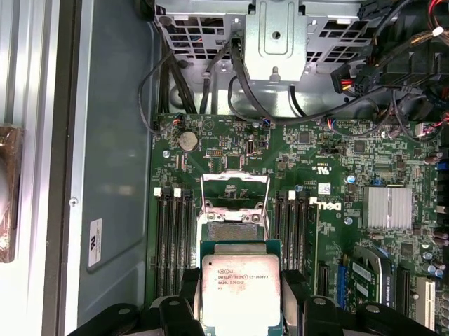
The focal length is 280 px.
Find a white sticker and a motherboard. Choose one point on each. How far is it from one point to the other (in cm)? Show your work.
White sticker: pixel (95, 224), depth ≈ 18.7 cm
Motherboard: pixel (346, 202), depth ≈ 29.0 cm
Difference in the image plane ≈ 21.6 cm
Depth difference = 29.0 − 18.7 = 10.3 cm
Total distance = √(difference in the image plane² + depth difference²) = √(21.6² + 10.3²) = 23.9 cm
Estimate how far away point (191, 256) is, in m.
0.292
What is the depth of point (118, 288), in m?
0.232
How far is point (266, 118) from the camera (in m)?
0.277
